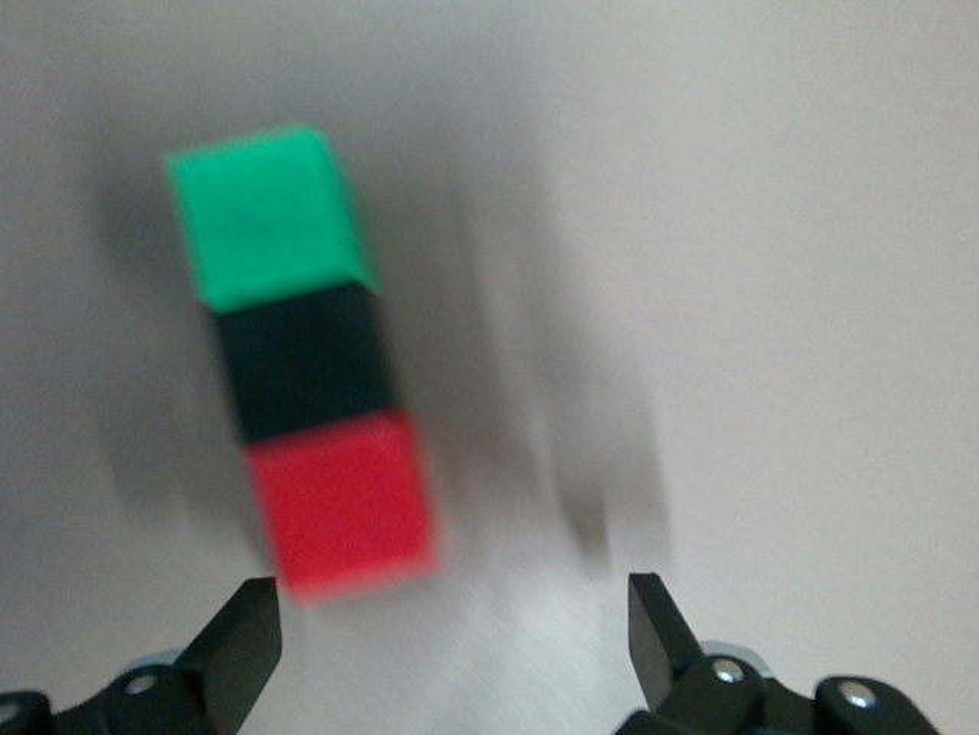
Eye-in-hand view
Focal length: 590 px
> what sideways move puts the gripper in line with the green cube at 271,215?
3.8 centimetres left or so.
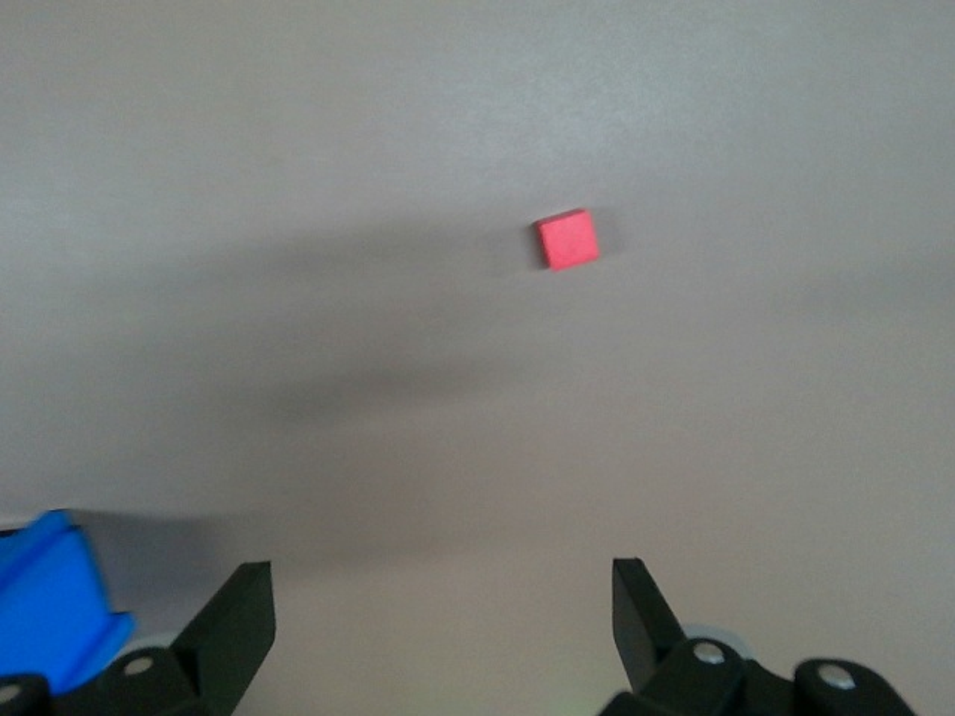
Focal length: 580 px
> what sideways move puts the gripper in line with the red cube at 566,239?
7.5 centimetres right or so.
